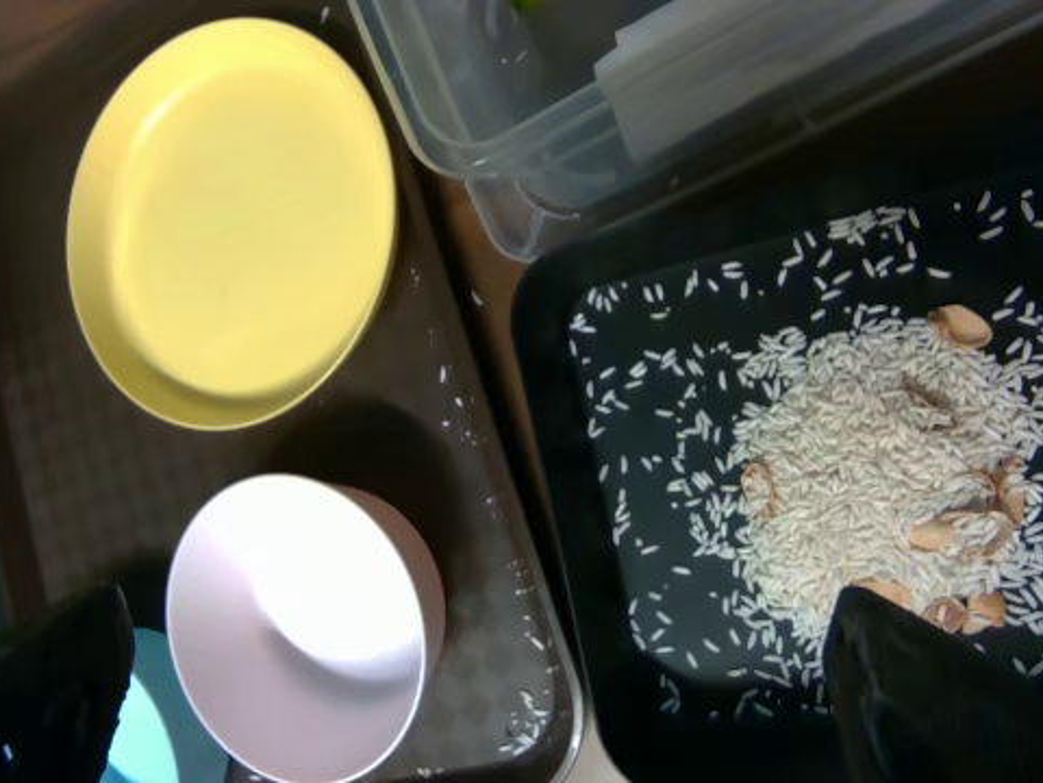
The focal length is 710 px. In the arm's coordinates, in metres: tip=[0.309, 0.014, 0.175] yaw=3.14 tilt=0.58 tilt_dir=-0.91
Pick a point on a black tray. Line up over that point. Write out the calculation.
Black tray: at (1028, 153)
Going straight down, the gripper lands at: (655, 493)
Offset right in the image ≈ 0.114 m
Offset up in the image ≈ 0.112 m
Image right, in the arm's axes = (cos(yaw), sin(yaw)) = (cos(3.14), sin(3.14)) = (-1.000, 0.002)
Image up, in the arm's axes = (-sin(yaw), cos(yaw)) = (-0.002, -1.000)
Move = offset right × image right + offset up × image up = 0.114 × (-1.000, 0.002) + 0.112 × (-0.002, -1.000) = (-0.114, -0.112) m
Target = tip + move = (0.309, 0.014) + (-0.114, -0.112) = (0.195, -0.098) m
Distance to move = √((-0.114)² + (-0.112)²) = 0.160 m
Lined up before moving (within 0.02 m)? 0.160 ≥ 0.02, so no
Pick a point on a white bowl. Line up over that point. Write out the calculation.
White bowl: at (305, 583)
Going straight down, the gripper lands at: (655, 493)
Offset right in the image ≈ -0.152 m
Offset up in the image ≈ -0.047 m
Image right, in the arm's axes = (cos(yaw), sin(yaw)) = (cos(3.14), sin(3.14)) = (-1.000, 0.002)
Image up, in the arm's axes = (-sin(yaw), cos(yaw)) = (-0.002, -1.000)
Move = offset right × image right + offset up × image up = -0.152 × (-1.000, 0.002) + (-0.047) × (-0.002, -1.000) = (0.152, 0.047) m
Target = tip + move = (0.309, 0.014) + (0.152, 0.047) = (0.461, 0.061) m
Distance to move = √(0.152² + 0.047²) = 0.159 m
Lined up before moving (within 0.02 m)? 0.159 ≥ 0.02, so no
